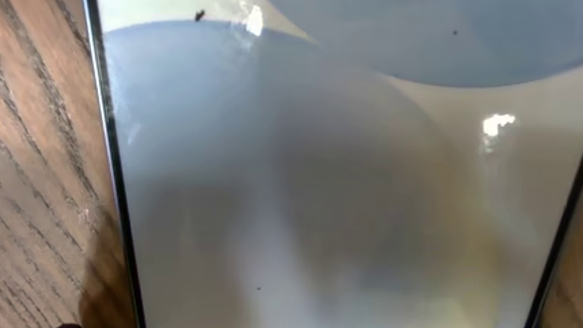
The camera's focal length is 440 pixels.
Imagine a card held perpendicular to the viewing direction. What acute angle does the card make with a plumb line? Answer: ~68°
